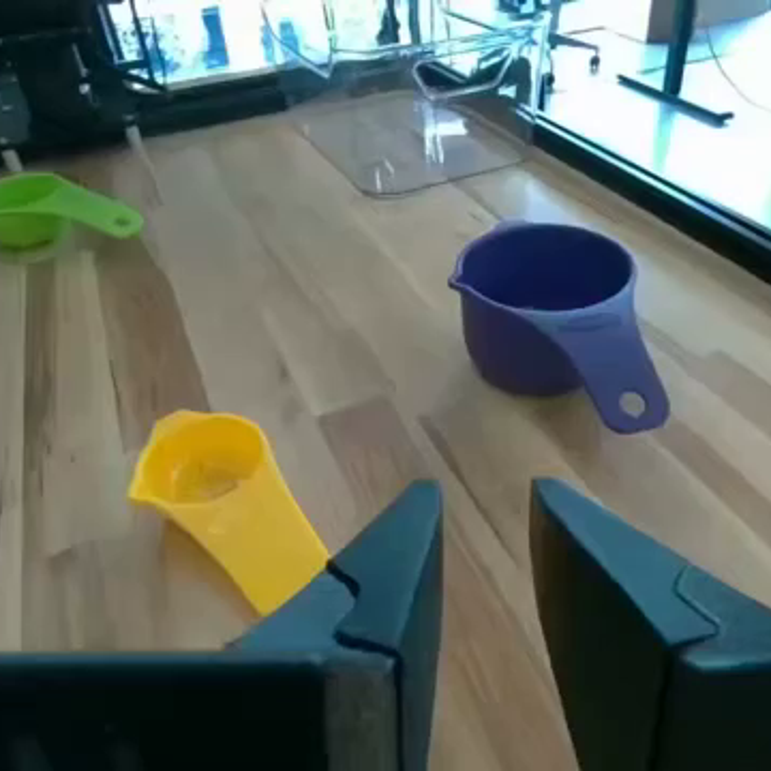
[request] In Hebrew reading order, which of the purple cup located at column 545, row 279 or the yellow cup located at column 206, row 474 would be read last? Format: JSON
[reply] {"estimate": "the yellow cup"}
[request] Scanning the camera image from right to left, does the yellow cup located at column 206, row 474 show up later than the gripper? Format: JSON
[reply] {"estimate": "yes"}
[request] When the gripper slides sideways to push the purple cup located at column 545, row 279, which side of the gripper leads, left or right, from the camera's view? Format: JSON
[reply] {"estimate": "right"}
